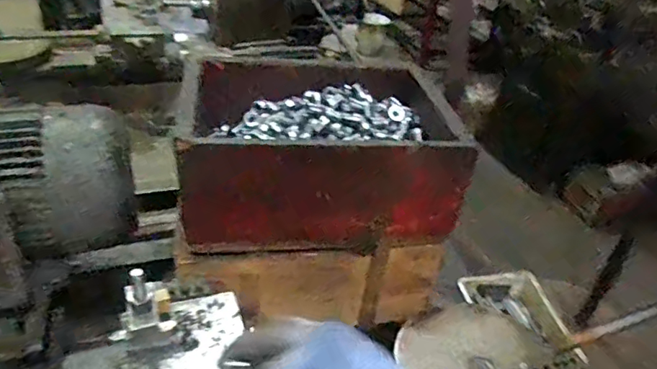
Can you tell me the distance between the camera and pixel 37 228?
2.038 ft

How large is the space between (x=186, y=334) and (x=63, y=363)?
261 mm

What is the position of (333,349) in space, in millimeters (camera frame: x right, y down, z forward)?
(3, 101, 319)

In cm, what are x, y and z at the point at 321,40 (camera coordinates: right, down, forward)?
(-1.7, -36.7, 133.3)

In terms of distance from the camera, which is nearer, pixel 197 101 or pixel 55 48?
pixel 197 101

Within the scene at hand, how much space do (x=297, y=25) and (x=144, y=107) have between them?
449mm

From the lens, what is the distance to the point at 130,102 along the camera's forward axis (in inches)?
53.71

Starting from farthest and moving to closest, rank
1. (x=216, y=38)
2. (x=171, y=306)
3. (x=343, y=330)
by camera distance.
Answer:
(x=216, y=38)
(x=171, y=306)
(x=343, y=330)

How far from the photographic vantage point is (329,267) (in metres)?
0.691

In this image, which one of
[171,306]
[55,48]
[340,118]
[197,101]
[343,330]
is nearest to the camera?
[343,330]

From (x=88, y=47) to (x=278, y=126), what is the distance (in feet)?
2.471

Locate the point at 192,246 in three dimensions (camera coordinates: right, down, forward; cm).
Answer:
(-16.8, 7.7, 64.5)

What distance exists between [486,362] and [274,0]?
0.993 metres

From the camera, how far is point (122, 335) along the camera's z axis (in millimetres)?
479

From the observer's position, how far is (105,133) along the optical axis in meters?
0.671

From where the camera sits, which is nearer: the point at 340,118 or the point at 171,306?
the point at 171,306

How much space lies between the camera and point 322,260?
0.683 meters

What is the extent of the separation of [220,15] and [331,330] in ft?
3.679

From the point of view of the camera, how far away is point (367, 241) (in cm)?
67.4

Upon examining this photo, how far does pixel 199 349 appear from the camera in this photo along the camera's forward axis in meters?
0.498

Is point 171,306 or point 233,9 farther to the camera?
point 233,9

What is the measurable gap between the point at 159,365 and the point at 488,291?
53.6 centimetres

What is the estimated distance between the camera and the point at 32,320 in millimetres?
627
